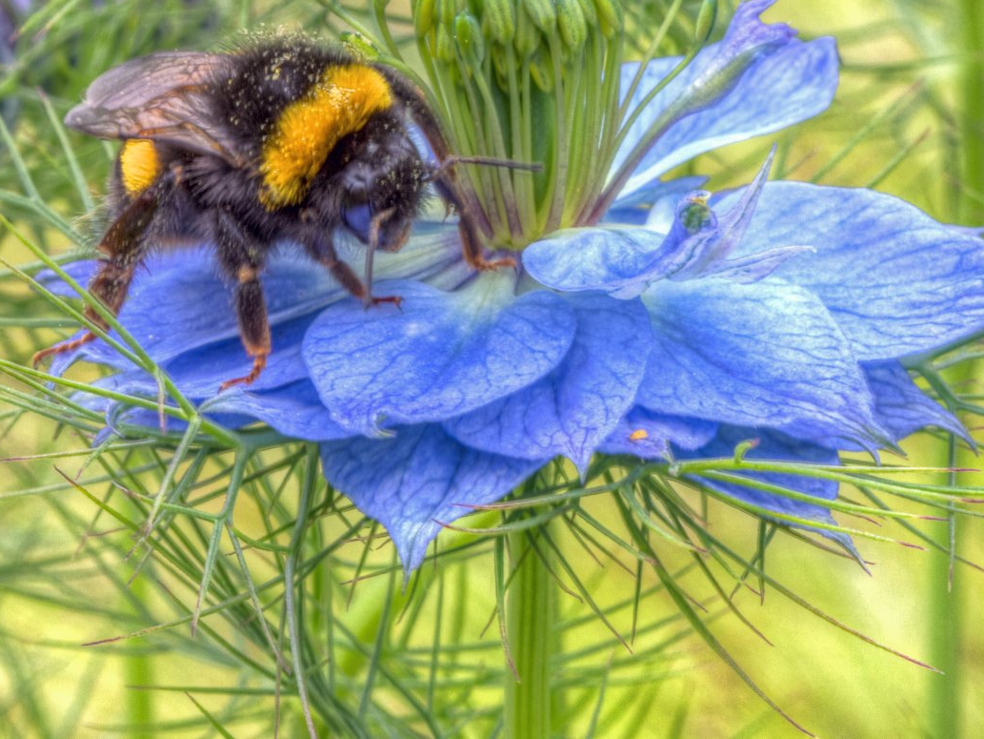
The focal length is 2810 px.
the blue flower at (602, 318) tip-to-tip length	4.0 cm
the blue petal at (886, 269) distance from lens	12.9 cm
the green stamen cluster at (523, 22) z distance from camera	13.1 cm
